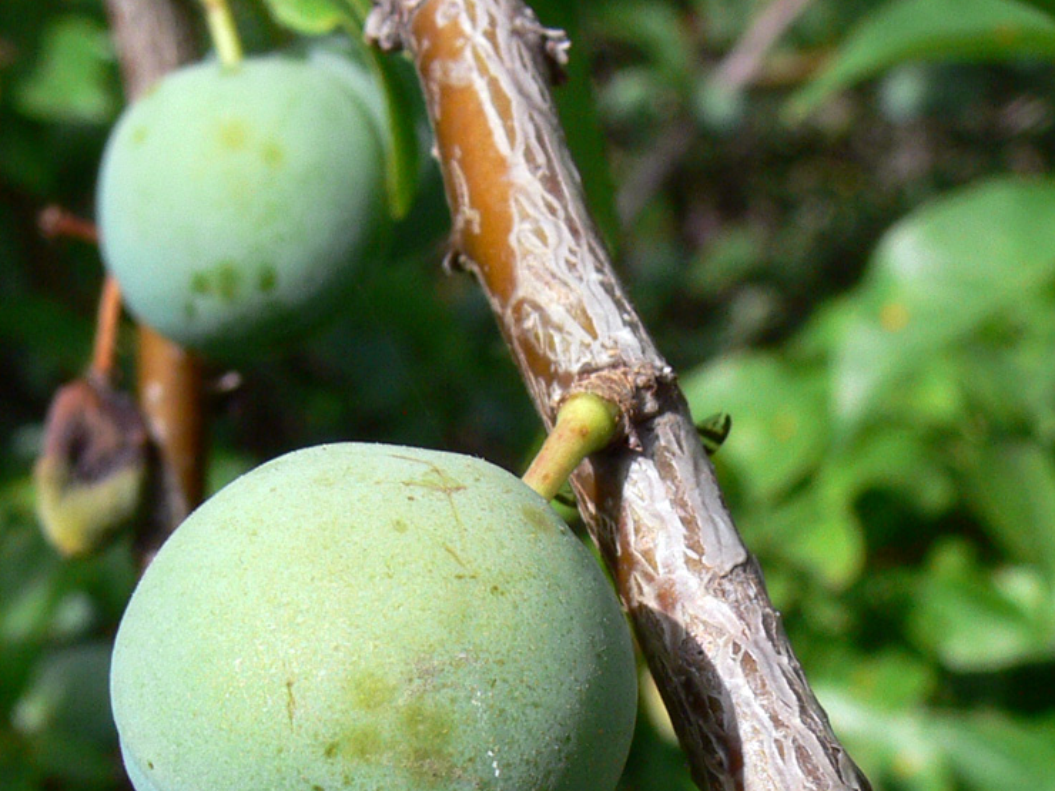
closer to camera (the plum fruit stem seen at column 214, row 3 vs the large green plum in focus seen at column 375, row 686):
the large green plum in focus
